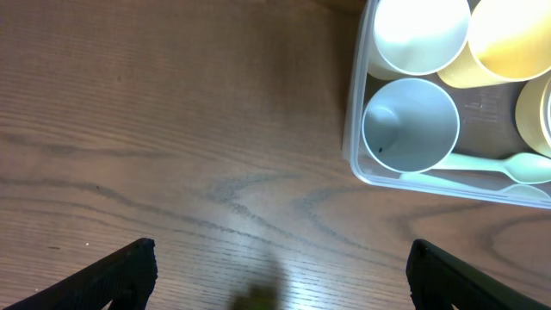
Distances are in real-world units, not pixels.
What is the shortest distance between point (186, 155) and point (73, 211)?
15.0 centimetres

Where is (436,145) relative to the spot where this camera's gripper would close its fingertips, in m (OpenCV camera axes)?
(0.138, -0.043, 0.143)

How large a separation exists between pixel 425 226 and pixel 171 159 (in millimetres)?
296

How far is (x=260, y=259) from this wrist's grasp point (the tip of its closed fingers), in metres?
0.240

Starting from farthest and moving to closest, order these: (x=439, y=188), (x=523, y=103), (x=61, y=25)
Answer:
(x=61, y=25) > (x=523, y=103) > (x=439, y=188)

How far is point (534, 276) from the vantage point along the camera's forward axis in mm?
311

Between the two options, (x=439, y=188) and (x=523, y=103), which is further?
(x=523, y=103)

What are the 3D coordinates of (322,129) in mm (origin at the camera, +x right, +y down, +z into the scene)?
(50, -28, 309)

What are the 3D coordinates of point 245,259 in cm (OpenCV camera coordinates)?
(-3.6, 11.9, 32.0)

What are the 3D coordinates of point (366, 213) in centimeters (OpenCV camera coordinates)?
(10.0, 6.6, 31.3)

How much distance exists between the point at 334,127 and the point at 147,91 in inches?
8.36

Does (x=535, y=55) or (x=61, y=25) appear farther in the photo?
(x=61, y=25)

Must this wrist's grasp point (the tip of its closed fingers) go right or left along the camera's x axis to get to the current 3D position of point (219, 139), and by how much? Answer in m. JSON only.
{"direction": "left", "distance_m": 0.063}

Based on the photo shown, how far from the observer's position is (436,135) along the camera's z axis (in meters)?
0.241

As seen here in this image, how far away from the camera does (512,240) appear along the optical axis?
0.309 metres

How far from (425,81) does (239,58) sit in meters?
0.188

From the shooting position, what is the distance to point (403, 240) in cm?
31.3

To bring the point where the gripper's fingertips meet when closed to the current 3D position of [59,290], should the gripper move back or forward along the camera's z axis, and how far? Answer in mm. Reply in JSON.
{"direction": "back", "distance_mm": 33}

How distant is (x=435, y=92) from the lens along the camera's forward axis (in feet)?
0.735

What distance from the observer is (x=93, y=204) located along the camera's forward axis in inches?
12.65

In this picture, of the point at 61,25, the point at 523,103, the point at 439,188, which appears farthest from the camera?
the point at 61,25

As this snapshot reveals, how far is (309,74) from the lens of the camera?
1.005ft

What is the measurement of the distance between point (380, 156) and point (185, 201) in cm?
22.1

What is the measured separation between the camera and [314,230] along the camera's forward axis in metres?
0.316

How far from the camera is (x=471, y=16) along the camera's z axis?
0.231 metres

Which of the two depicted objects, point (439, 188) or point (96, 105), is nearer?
point (439, 188)

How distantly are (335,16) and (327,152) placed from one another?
0.148m
